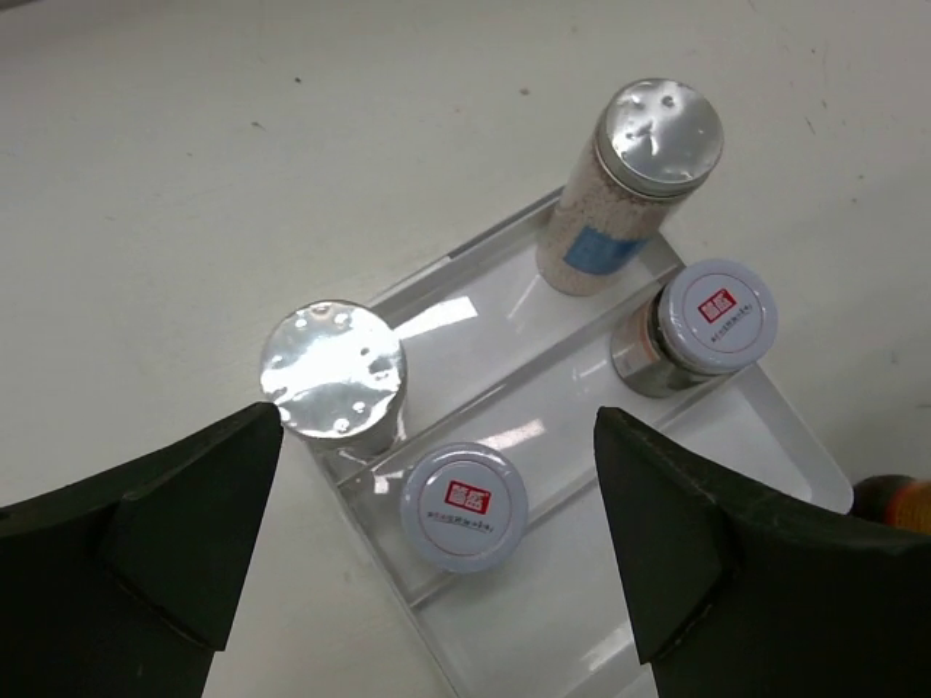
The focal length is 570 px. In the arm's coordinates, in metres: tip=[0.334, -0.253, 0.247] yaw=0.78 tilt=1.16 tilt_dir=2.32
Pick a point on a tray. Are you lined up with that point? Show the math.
Tray: pixel (512, 374)
Where the gripper would land if lowered straight down: (424, 463)
Error right in the image ≈ 0.060 m
Error up in the image ≈ 0.067 m
Image right, in the arm's axes = (cos(yaw), sin(yaw)) = (cos(0.78), sin(0.78)) = (0.711, 0.703)
Image up, in the arm's axes = (-sin(yaw), cos(yaw)) = (-0.703, 0.711)
Move = error right * image right + error up * image up = 0.060 * (0.711, 0.703) + 0.067 * (-0.703, 0.711) = (-0.004, 0.090) m
New position = tip + move = (0.334, -0.253) + (-0.004, 0.090) = (0.330, -0.163) m
Distance to move = sqrt((-0.004)^2 + 0.090^2) = 0.090 m
Lined up (within 0.02 m)? 0.090 >= 0.02, so no
